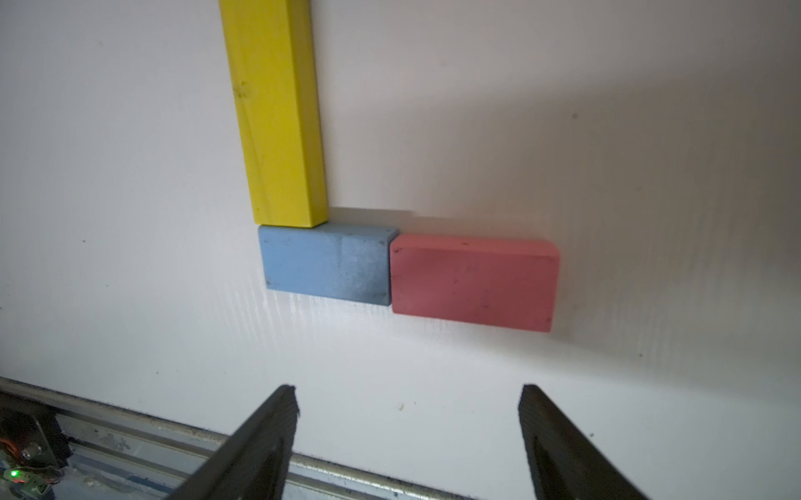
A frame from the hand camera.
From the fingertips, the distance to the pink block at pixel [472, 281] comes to 0.048 m.
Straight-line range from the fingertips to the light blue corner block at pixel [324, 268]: 0.060 m.
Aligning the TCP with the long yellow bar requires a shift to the left.
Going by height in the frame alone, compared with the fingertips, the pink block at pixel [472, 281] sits higher.
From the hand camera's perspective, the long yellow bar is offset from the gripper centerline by 0.083 m up.
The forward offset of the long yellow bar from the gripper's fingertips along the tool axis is 0.055 m.
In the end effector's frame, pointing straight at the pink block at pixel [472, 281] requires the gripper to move up.
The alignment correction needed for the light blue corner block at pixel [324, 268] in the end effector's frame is 0.034 m left and 0.026 m up.
